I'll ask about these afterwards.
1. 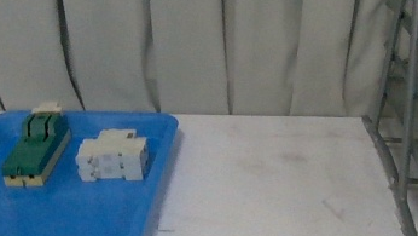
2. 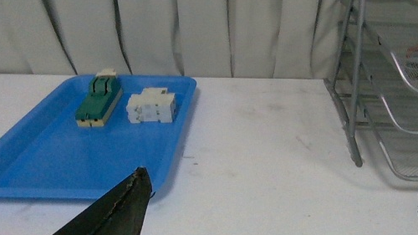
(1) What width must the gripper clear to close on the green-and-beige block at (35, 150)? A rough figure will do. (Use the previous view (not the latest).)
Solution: 54mm.
